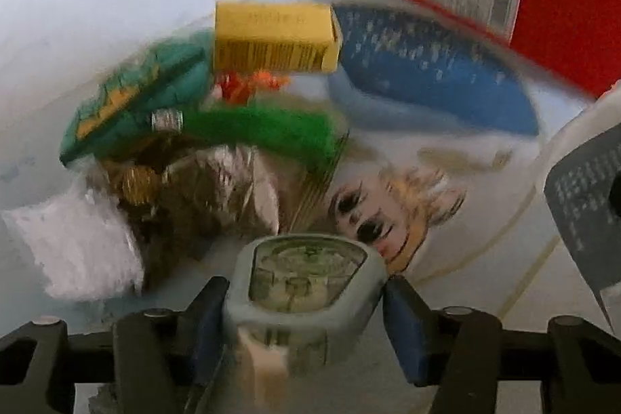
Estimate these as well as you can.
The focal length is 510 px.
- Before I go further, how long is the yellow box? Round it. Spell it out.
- Eight centimetres
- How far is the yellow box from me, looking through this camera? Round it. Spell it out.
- Twenty-nine centimetres
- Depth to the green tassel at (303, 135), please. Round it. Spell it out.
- Twenty-four centimetres
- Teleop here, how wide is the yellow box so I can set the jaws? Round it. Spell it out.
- Four centimetres
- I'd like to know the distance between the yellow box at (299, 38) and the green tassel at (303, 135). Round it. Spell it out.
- Eight centimetres
